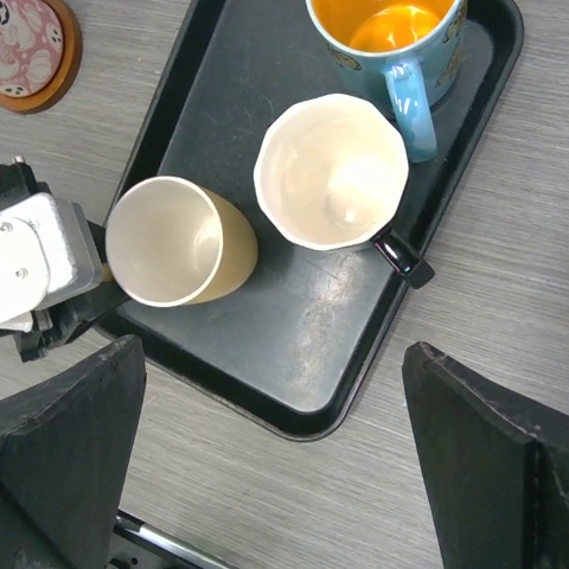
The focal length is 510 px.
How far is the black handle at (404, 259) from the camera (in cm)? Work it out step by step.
Actual span ≈ 3.8 cm
Endpoints: (379, 234), (427, 282)
Span in the image = √((427 - 379)² + (282 - 234)²) = 68 px
Distance from the camera = focal length · actual span / span in the image = 510 · 3.8 / 68 = 28.5 cm
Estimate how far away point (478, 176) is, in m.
0.36
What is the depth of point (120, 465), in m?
0.13
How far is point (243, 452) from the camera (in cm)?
41.5
